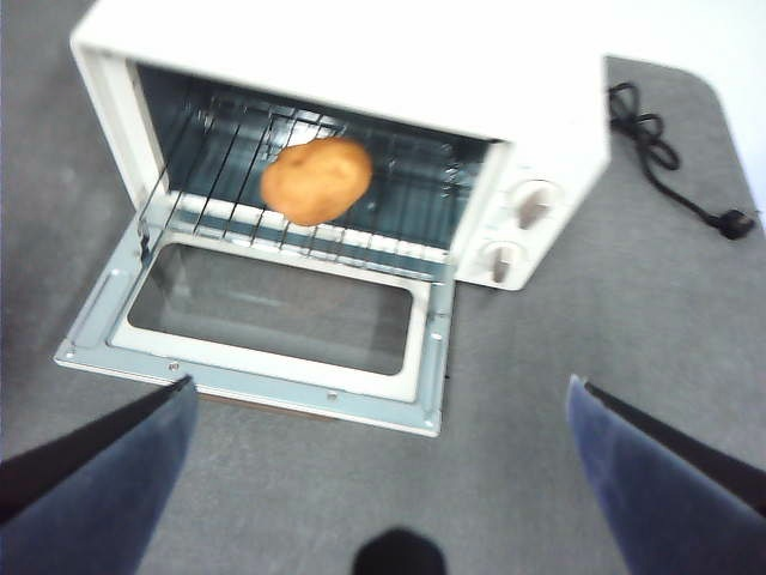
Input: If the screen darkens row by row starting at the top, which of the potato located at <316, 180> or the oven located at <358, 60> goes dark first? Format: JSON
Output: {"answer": "the oven"}
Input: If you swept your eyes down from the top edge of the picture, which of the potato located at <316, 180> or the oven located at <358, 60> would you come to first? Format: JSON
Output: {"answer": "the oven"}
